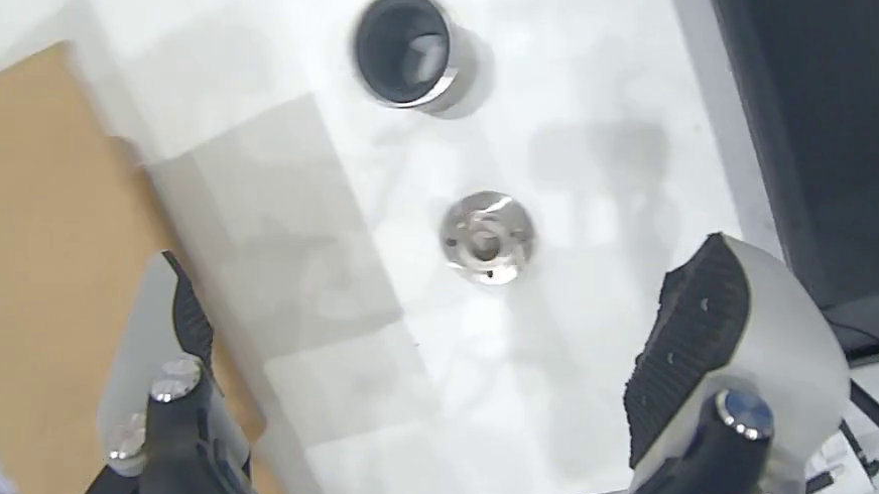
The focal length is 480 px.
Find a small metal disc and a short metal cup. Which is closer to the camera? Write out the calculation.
Small metal disc: pixel (490, 241), depth ~ 29.2 cm
Short metal cup: pixel (410, 54), depth ~ 25.2 cm
Depths: 25.2 < 29.2
Closer: short metal cup
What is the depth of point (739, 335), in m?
0.076
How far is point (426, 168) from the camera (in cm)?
29.0
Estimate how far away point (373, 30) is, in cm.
21.3
